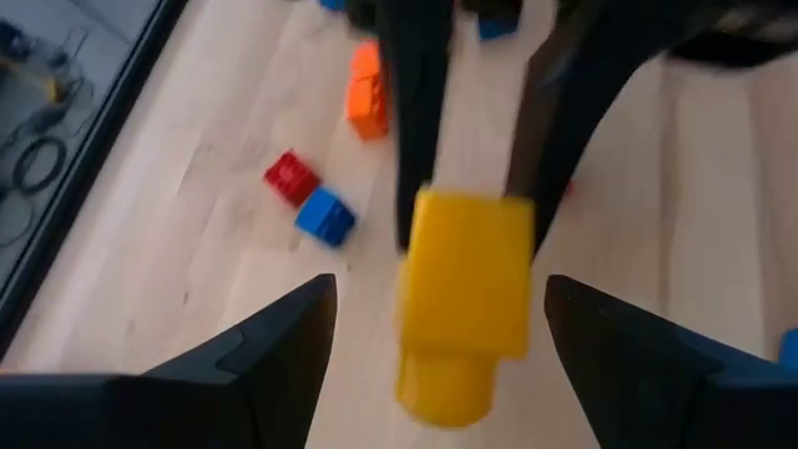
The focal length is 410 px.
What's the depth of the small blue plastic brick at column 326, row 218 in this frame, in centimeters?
26.7 centimeters

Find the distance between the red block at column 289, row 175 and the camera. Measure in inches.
11.9 inches

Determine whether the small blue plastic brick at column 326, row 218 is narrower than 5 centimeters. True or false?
true

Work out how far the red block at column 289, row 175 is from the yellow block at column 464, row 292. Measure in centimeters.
23.9 centimeters

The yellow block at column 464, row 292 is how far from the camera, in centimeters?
9.3 centimeters

